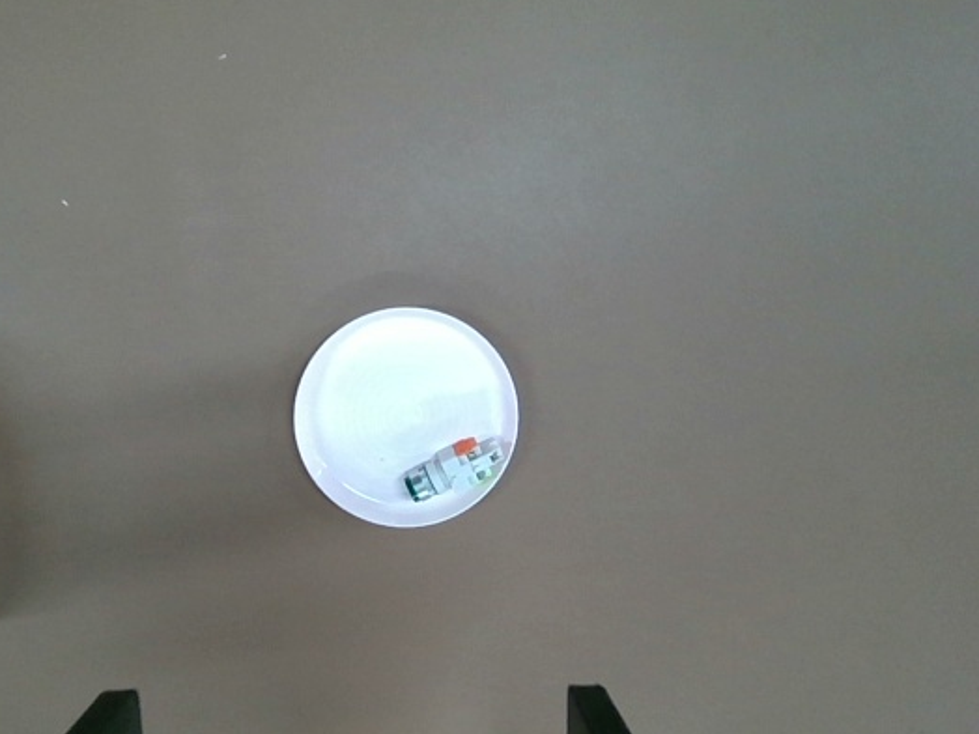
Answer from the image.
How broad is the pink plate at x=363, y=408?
Roughly 18.5 centimetres.

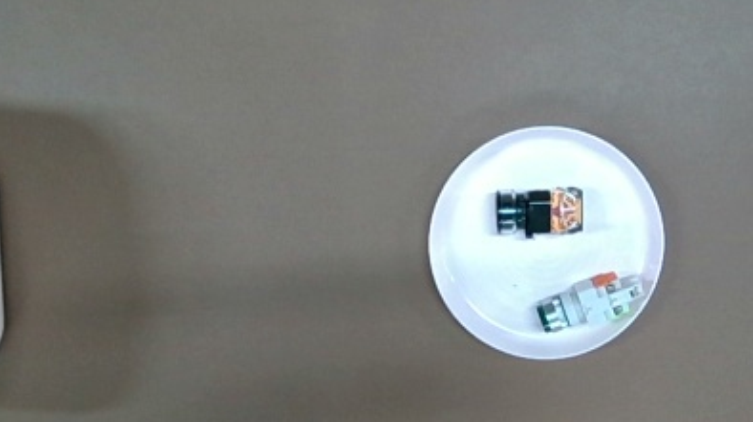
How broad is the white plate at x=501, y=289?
Roughly 18.5 centimetres.

